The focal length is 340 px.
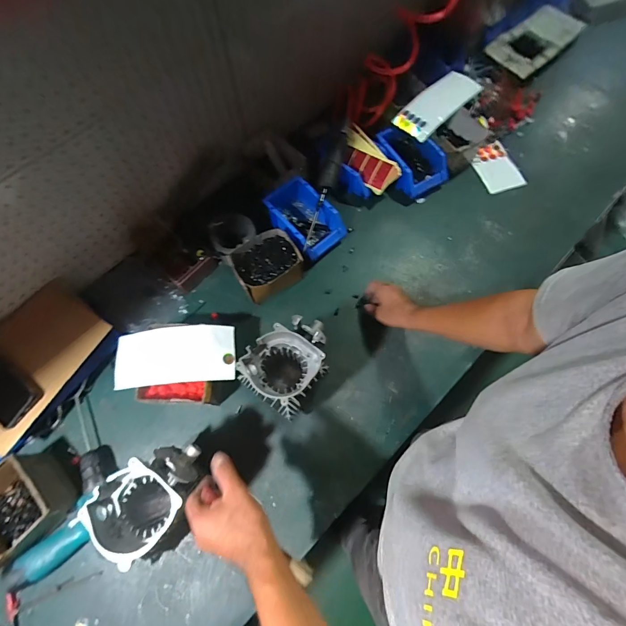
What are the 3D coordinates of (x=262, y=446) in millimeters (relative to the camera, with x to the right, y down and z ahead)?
(-103, 270, 698)

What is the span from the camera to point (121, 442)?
70.7 centimetres

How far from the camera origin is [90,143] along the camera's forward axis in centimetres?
61.3

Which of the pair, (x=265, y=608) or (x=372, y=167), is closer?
(x=265, y=608)

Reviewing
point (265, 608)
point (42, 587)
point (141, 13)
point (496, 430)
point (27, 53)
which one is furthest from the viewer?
point (42, 587)

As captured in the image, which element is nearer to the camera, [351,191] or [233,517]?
[233,517]

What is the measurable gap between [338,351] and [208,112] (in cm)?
60.0

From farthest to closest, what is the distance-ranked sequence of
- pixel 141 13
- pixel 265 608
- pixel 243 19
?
1. pixel 243 19
2. pixel 141 13
3. pixel 265 608

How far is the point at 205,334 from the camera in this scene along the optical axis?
0.66 meters

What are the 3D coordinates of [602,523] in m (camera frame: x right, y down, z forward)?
(0.132, 0.096, 0.157)

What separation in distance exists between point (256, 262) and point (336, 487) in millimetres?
501

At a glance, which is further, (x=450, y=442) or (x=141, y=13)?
(x=141, y=13)

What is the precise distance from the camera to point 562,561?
161mm

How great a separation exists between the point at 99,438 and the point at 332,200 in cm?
76.6

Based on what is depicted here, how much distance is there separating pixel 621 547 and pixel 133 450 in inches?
30.38

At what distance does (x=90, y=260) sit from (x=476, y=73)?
116.5 cm

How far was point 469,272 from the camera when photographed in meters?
0.83

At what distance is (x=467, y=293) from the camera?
81.7cm

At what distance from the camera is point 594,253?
165.2 centimetres

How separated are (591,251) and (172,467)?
197.7 centimetres

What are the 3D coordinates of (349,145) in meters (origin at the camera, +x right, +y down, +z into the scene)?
(0.094, -0.434, 0.890)

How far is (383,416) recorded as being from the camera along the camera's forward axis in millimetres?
721

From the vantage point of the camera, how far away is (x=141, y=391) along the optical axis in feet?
2.12
